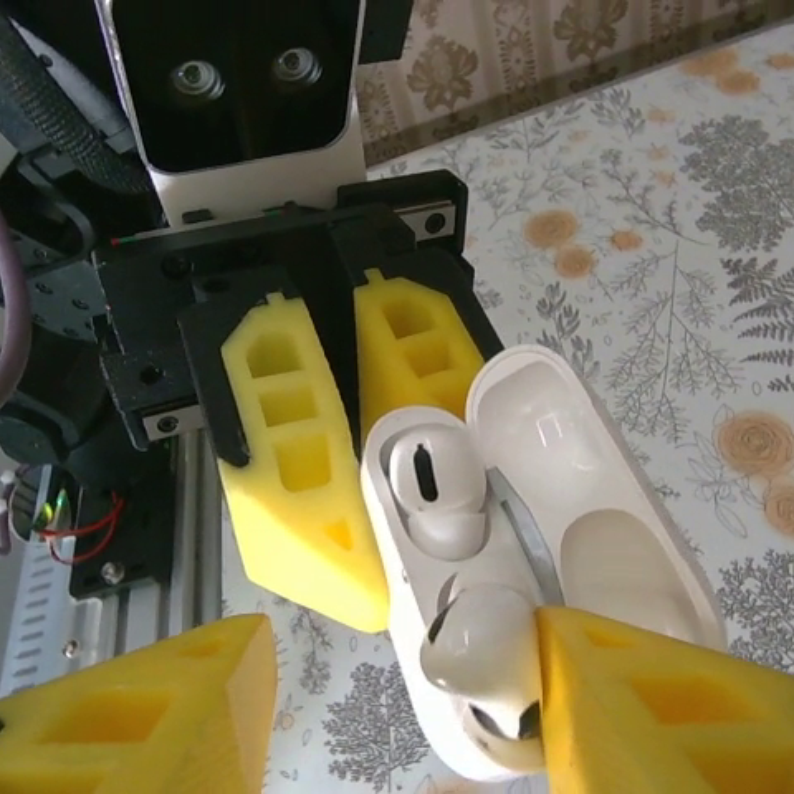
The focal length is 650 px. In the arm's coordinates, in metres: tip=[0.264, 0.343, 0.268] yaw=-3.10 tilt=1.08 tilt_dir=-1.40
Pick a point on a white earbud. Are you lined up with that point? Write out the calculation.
White earbud: at (435, 462)
Where the gripper would land if lowered straight down: (404, 643)
Error right in the picture ~ 0.008 m
Error up in the picture ~ 0.026 m
Picture right, in the arm's axes = (cos(yaw), sin(yaw)) = (cos(-3.10), sin(-3.10)) = (-0.999, -0.042)
Picture up, in the arm's axes = (-sin(yaw), cos(yaw)) = (0.042, -0.999)
Move = error right * picture right + error up * picture up = 0.008 * (-0.999, -0.042) + 0.026 * (0.042, -0.999) = (-0.007, -0.026) m
Target = tip + move = (0.264, 0.343) + (-0.007, -0.026) = (0.257, 0.317) m
Distance to move = sqrt((-0.007)**2 + (-0.026)**2) = 0.027 m
Lined up (within 0.02 m)? 0.027 >= 0.02, so no
